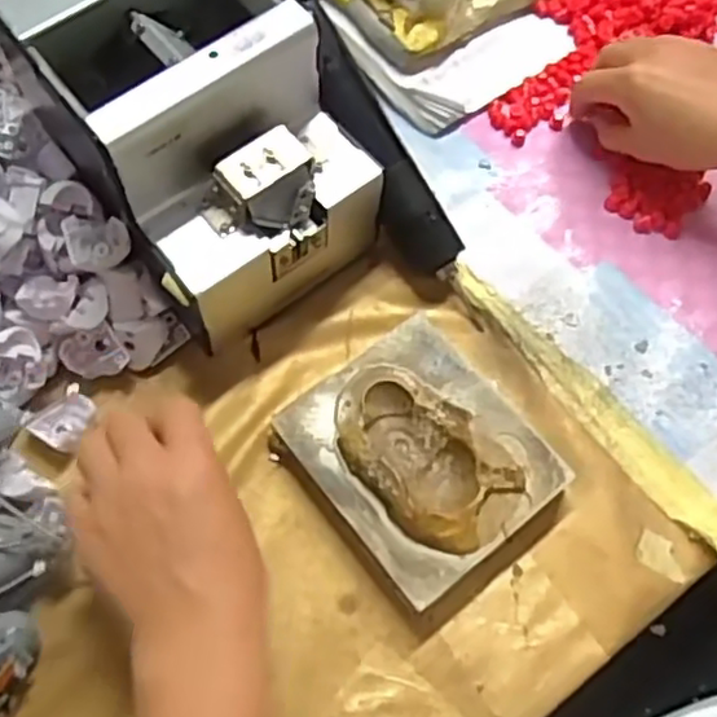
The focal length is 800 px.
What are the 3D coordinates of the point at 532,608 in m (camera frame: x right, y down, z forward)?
(0.082, 0.119, 0.415)

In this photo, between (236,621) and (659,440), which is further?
(659,440)

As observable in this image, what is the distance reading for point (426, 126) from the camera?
533 millimetres

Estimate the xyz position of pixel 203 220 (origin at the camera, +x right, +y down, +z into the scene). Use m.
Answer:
(-0.080, -0.072, 0.405)

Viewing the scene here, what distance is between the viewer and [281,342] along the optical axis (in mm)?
468

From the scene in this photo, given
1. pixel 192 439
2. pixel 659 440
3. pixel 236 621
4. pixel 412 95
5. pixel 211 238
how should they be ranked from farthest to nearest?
pixel 412 95 > pixel 659 440 > pixel 211 238 > pixel 192 439 > pixel 236 621

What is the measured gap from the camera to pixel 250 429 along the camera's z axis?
17.46 inches

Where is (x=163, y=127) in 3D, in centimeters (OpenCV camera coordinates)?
(-9.3, -11.0, 36.4)

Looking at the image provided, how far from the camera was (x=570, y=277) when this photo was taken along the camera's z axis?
1.595 ft

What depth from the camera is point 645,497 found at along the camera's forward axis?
0.437 meters

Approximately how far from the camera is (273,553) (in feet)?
1.377

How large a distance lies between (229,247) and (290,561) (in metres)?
0.161

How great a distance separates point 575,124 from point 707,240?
11.0 cm

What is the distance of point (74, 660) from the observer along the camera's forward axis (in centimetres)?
39.9

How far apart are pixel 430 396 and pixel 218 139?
17.6cm

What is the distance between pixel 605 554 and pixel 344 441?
14.0 centimetres

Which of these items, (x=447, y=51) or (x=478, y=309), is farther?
(x=447, y=51)

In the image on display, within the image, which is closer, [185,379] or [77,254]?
[77,254]

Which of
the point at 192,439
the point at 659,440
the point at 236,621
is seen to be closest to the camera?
the point at 236,621

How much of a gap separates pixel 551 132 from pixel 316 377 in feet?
0.771

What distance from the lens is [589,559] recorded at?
42.6cm

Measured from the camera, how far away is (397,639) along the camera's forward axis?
0.406 m

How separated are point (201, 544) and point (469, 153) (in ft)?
1.048
